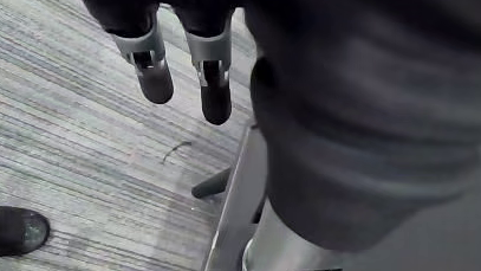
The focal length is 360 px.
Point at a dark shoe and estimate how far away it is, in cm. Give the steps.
Position in the image: (6, 230)
Opposite edges: (7, 206), (7, 256)
Apparent size = 256 − 206 = 50 px
Real size ≈ 6.5 cm
Depth = focal length × real size / apparent size = 360 × 6.5 / 50 = 46.8 cm
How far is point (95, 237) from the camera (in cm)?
55.0
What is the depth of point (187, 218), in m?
0.626
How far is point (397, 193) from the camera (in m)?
0.073
